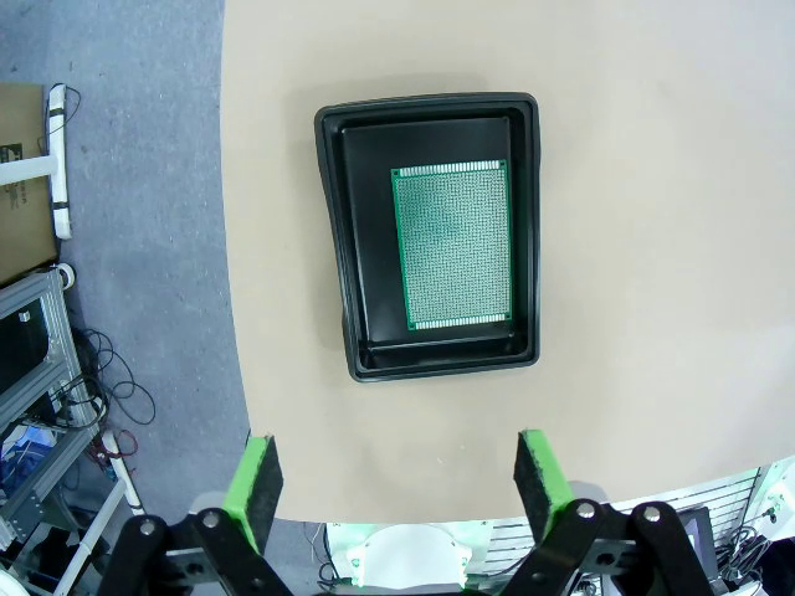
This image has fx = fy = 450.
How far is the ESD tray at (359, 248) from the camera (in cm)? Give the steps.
Real size: about 13.1 cm
Opposite edges: (335, 244), (539, 225)
Size in pixels = sqrt((539 - 335)^2 + (244 - 225)^2) = 205 px
Depth = focal length * real size / size in pixels = 450 * 13.1 / 205 = 28.8 cm
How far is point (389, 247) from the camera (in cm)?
31.4
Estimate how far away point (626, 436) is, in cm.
38.4
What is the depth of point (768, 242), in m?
0.317
